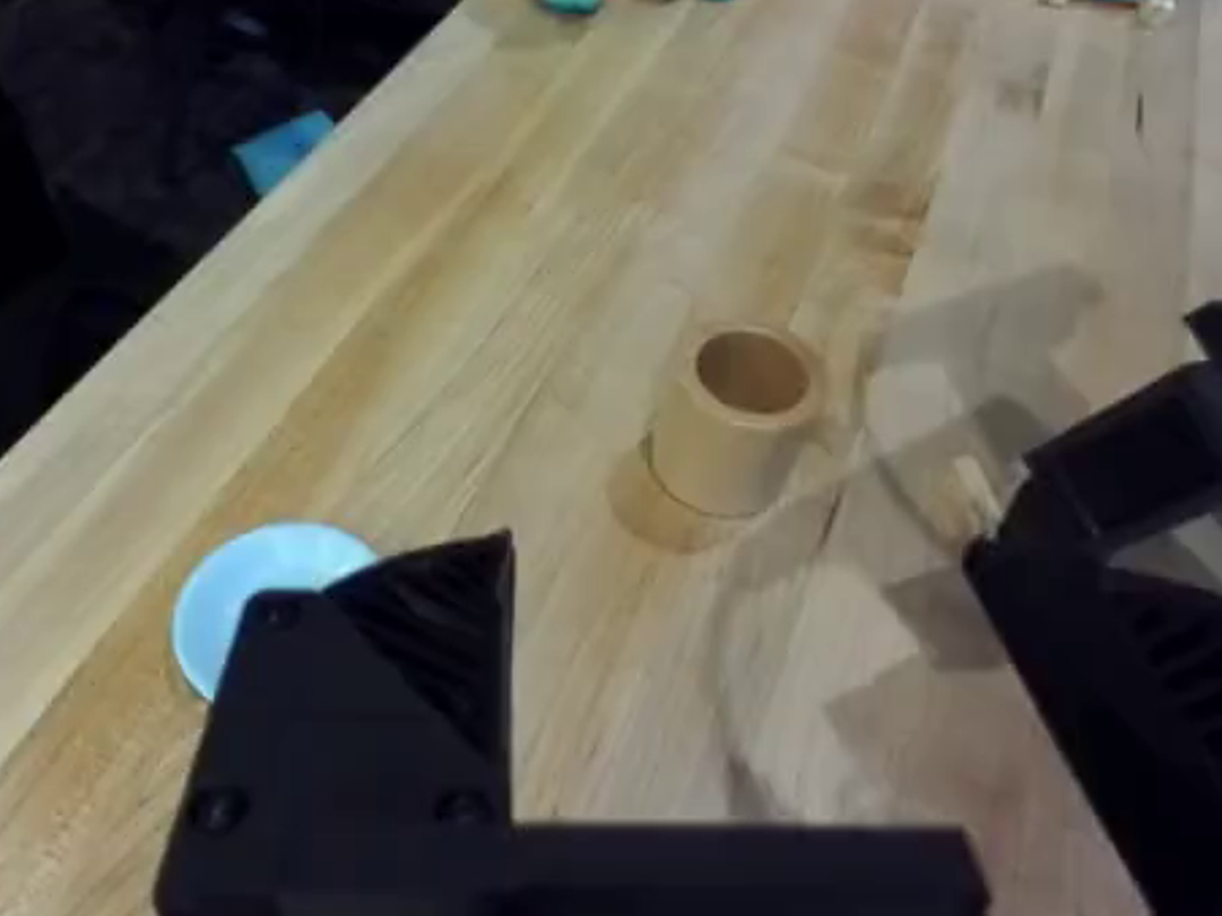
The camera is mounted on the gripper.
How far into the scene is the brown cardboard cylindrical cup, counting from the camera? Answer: Estimated at 36.7cm.
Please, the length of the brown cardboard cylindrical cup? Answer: Roughly 7.8cm at its longest.
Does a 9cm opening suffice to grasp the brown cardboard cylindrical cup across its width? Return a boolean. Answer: True
